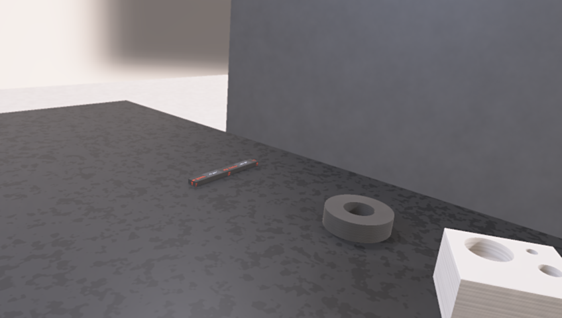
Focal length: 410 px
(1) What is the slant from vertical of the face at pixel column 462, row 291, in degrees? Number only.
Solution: 0
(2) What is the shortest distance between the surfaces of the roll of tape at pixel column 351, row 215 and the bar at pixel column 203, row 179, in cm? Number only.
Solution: 14.9
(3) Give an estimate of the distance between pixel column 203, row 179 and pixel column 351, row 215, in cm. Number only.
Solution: 18.8
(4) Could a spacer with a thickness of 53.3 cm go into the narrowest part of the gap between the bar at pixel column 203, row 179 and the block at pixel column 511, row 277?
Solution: No.
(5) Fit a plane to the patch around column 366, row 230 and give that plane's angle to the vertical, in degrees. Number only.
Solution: 0
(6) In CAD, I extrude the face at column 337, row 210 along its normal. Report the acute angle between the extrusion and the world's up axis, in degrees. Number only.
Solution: 0
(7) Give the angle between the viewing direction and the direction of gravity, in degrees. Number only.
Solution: 71
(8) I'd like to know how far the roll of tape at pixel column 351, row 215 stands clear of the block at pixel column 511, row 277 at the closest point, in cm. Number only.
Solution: 6.2
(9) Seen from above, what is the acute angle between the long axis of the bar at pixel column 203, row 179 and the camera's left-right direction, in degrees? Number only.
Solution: 53
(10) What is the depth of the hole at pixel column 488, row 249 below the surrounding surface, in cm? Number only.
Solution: 1.2
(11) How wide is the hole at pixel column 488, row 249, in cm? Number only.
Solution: 3.4
